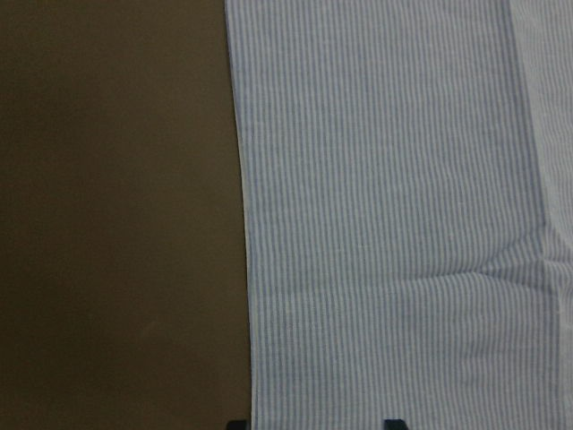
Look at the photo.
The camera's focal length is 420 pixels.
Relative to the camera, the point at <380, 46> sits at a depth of 18.3 centimeters.
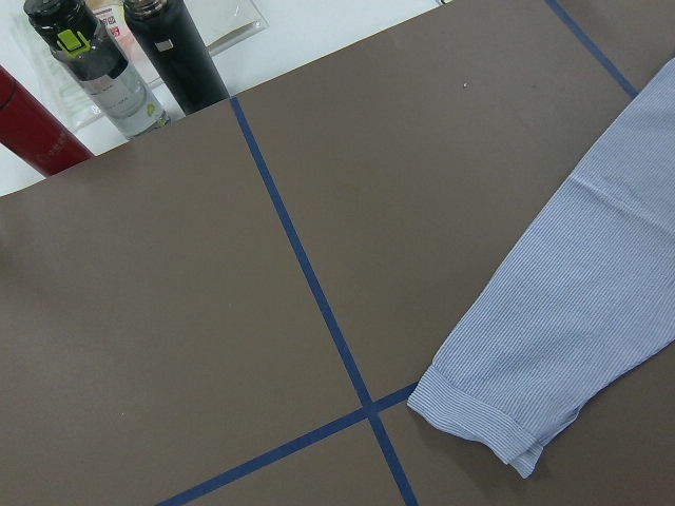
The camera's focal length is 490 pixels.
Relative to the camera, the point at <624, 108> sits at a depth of 52.9 centimeters.
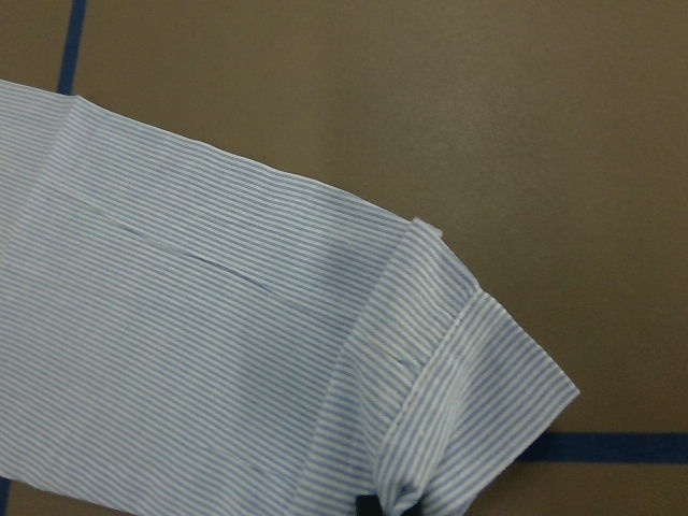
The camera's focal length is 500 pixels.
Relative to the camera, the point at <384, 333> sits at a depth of 17.7 centimeters.
